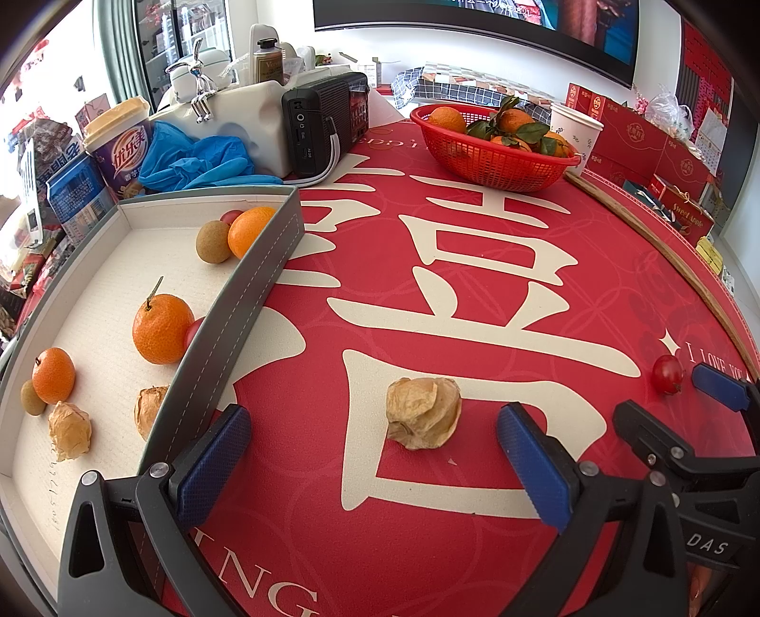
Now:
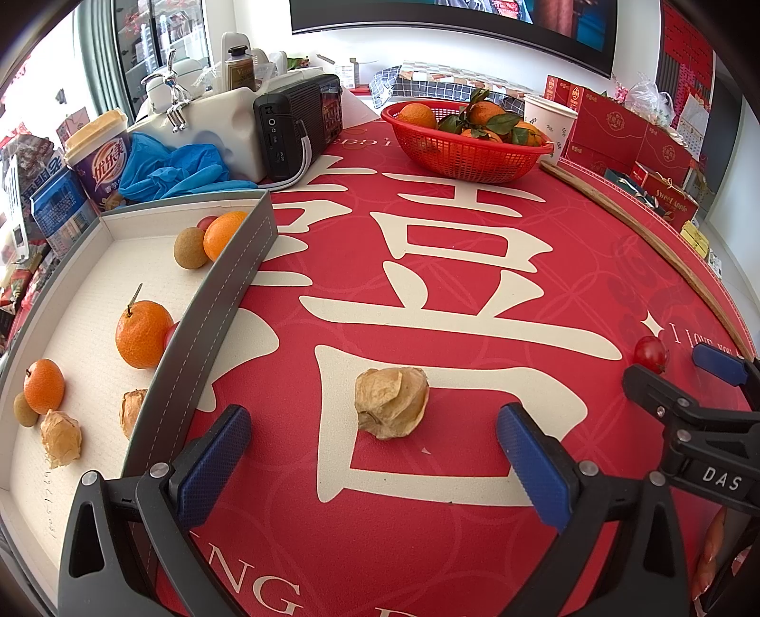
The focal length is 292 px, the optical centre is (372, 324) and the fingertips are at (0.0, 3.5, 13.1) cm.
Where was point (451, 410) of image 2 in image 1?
[478, 421]
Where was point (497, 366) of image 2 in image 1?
[524, 379]
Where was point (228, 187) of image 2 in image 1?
[253, 181]
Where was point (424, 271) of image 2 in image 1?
[453, 279]
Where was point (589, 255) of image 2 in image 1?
[612, 270]
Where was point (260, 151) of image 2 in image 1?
[287, 146]
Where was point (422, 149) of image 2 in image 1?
[451, 153]
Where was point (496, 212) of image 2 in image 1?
[523, 222]
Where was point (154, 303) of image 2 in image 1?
[175, 297]
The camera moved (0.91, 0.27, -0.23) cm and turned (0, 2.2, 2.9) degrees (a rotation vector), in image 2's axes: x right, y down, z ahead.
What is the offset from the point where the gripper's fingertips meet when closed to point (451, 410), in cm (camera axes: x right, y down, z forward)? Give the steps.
In image 1: (478, 421)
Lens distortion: too large to triangulate
Estimated depth ≈ 11.7 cm
Right of the camera ≈ 3.3 cm
Down from the camera ≈ 3.7 cm
From the fingertips = (right, down, depth) − fingertips = (3.3, 3.7, 11.7) − (0.0, 3.5, 13.1) = (3.3, 0.2, -1.4) cm
Between the fingers? maybe
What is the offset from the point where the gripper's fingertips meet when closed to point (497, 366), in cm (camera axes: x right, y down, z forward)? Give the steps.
In image 1: (524, 379)
Lens distortion: too large to triangulate
Estimated depth ≈ 12.8 cm
Right of the camera ≈ 5.9 cm
Down from the camera ≈ 2.0 cm
From the fingertips = (right, down, depth) − fingertips = (5.9, 2.0, 12.8) − (0.0, 3.5, 13.1) = (5.9, -1.5, -0.3) cm
Between the fingers? no
